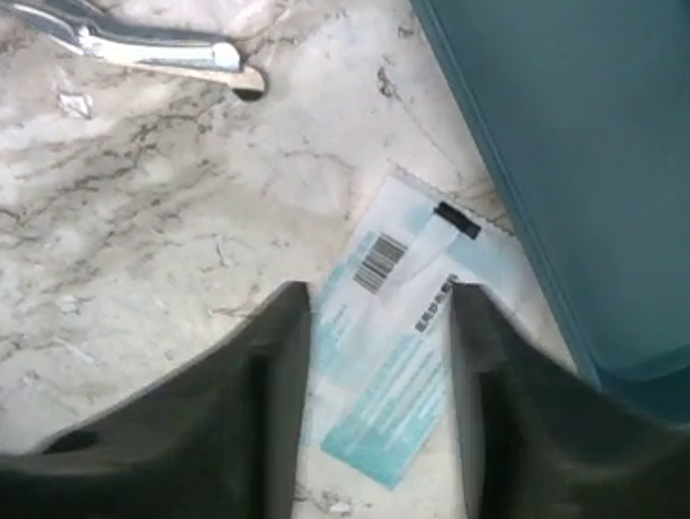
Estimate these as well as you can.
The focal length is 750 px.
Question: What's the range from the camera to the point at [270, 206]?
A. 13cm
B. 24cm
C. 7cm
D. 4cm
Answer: B.

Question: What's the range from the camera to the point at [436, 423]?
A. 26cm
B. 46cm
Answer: A.

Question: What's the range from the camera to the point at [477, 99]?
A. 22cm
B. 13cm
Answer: A.

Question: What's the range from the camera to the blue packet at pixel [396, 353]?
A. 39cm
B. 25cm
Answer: B.

